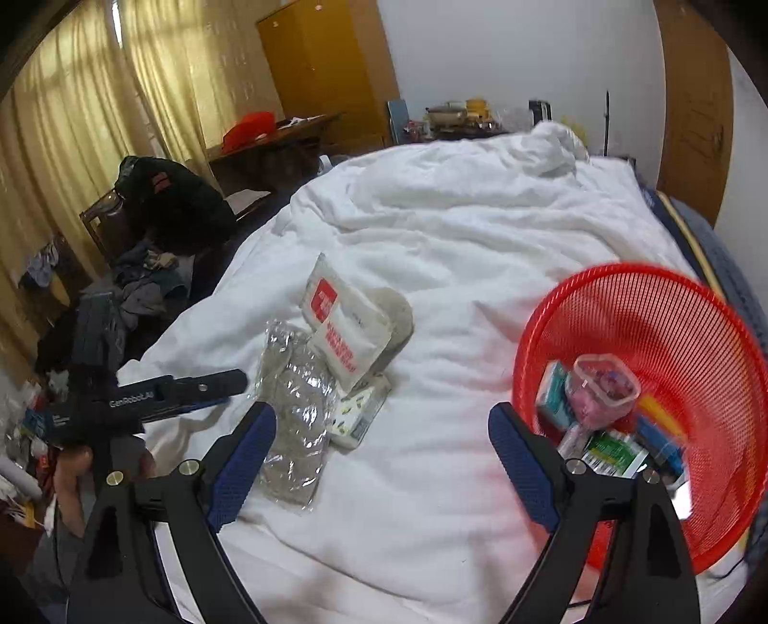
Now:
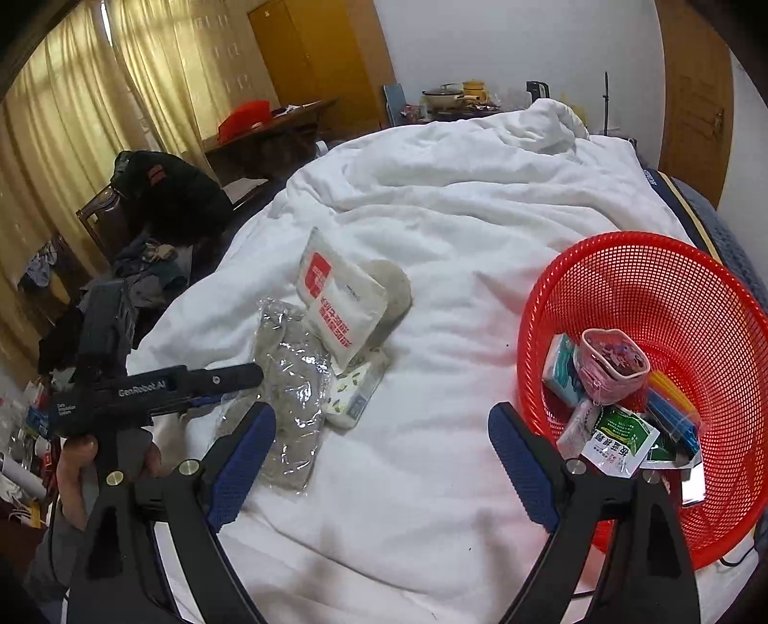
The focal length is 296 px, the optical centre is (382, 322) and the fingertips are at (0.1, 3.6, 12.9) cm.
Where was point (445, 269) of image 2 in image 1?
[445, 297]
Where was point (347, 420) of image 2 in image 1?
[351, 441]
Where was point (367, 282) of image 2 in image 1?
[371, 310]
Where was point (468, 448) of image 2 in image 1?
[465, 469]
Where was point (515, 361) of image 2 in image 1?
[510, 386]
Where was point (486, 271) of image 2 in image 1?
[485, 300]
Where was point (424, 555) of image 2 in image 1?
[421, 566]
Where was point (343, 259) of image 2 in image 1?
[347, 284]
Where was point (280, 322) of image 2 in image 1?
[286, 345]
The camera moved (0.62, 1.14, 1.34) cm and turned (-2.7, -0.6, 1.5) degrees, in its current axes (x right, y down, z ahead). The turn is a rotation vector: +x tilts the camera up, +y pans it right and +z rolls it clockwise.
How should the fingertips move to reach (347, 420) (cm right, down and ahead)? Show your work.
Match in image 1: (351, 441)
Lens distortion: too large to triangulate
Depth by eye ≈ 22.3 cm
Right of the camera ≈ -2.8 cm
Down from the camera ≈ 7.7 cm
From the fingertips = (right, down, depth) - fingertips = (-2.8, 7.7, 22.3) - (0.1, 3.6, 12.9) = (-2.9, 4.1, 9.4) cm
Would closing now pinch that exact spot? no
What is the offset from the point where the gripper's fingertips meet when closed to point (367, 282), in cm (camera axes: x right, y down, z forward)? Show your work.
Match in image 1: (371, 310)
Lens distortion: too large to triangulate
Depth by eye ≈ 24.4 cm
Right of the camera = (x - centre x) * depth / focal length = (367 - 382) * 24.4 / 296 = -1.2 cm
Down from the camera = (y - centre y) * depth / focal length = (282 - 322) * 24.4 / 296 = -3.3 cm
From the fingertips = (right, down, depth) - fingertips = (-1.2, -3.3, 24.4) - (0.1, 3.6, 12.9) = (-1.3, -6.9, 11.5) cm
Would closing now pinch that exact spot? no
